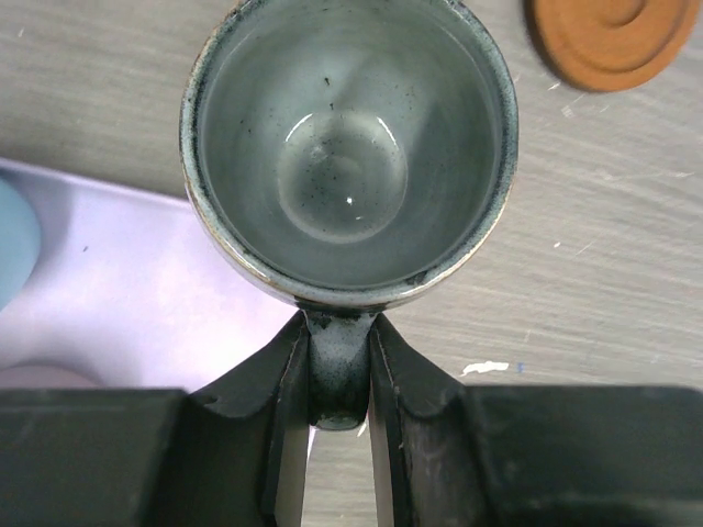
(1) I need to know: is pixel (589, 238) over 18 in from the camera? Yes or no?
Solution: No
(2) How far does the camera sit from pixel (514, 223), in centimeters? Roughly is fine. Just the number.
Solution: 26
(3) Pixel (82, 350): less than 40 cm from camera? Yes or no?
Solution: Yes
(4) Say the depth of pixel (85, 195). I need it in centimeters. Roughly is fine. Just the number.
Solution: 21
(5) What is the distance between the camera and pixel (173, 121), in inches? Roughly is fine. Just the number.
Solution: 8
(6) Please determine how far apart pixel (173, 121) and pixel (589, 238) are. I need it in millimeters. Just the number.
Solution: 259
